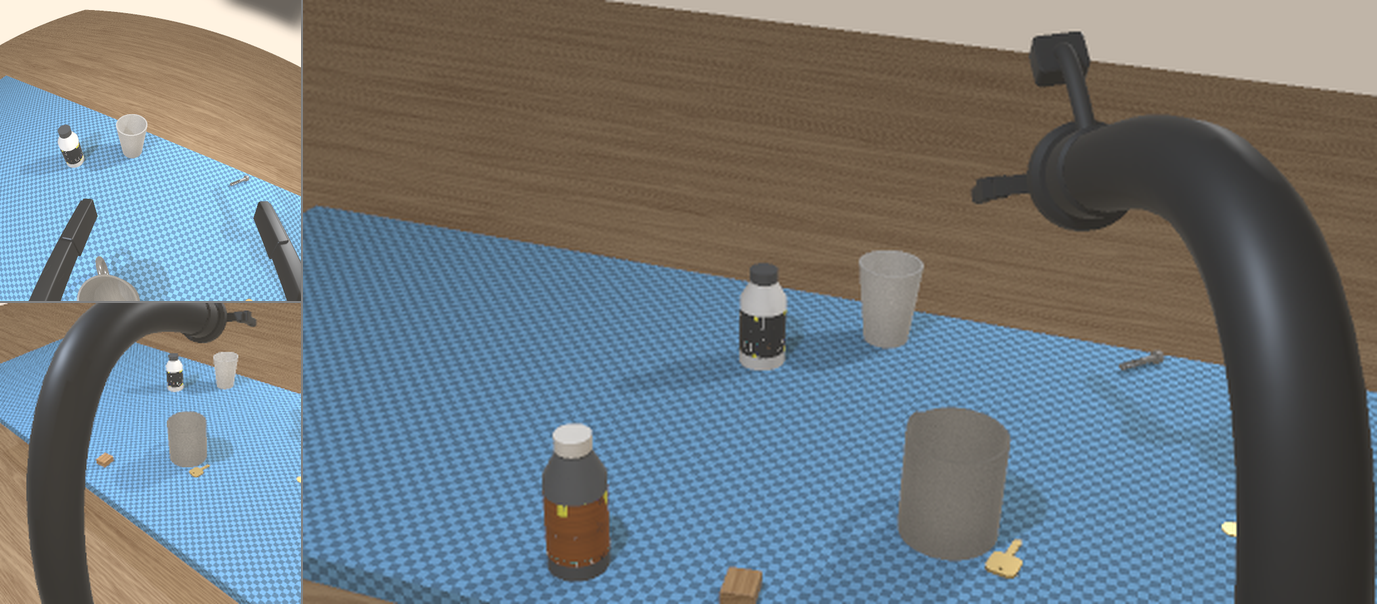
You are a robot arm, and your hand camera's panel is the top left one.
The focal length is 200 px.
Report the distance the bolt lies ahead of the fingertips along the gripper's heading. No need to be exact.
Something like 33 centimeters.
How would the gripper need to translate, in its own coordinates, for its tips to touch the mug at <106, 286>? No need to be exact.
Roughly 13 centimeters to the left, 27 centimeters down and 7 centimeters forward.
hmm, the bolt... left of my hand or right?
Confirmed: right.
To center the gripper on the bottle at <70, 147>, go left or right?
left
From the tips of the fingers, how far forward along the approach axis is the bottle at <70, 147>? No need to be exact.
The bottle at <70, 147> is 27 centimeters ahead.
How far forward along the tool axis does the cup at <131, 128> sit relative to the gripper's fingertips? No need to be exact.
Still 38 centimeters.
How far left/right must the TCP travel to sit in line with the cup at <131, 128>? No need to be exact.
My estimate is 11 centimeters to the left.
